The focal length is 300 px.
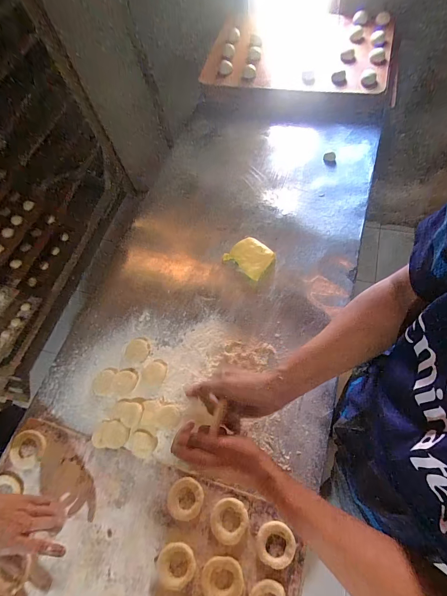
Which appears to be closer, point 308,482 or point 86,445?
point 308,482

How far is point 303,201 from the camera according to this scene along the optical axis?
847mm

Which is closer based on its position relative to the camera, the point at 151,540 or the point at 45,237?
the point at 151,540

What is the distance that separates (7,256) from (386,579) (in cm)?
169.0

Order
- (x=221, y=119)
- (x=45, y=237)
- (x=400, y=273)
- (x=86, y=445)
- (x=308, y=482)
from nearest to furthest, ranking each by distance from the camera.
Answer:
1. (x=400, y=273)
2. (x=308, y=482)
3. (x=86, y=445)
4. (x=221, y=119)
5. (x=45, y=237)

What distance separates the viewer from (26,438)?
0.636m

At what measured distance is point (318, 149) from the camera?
963mm

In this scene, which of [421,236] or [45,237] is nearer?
[421,236]

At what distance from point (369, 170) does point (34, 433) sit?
1.095m

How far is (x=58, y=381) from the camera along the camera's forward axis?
27.51 inches

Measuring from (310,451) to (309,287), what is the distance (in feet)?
1.222

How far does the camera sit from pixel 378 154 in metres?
0.927

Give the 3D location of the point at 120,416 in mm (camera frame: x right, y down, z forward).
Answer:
(-209, 249, 632)

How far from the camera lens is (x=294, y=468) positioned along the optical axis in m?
0.534

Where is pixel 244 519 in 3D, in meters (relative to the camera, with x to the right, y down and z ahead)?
(0.041, 0.399, 0.508)

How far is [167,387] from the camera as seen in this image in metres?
0.646

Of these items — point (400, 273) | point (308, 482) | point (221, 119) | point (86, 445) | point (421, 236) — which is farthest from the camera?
point (221, 119)

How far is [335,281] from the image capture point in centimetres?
72.3

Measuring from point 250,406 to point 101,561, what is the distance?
404 millimetres

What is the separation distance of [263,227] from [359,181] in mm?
334

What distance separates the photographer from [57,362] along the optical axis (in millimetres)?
722

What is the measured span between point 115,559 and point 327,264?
750 millimetres

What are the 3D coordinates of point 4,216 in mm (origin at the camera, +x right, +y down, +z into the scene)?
(-901, -333, 1383)
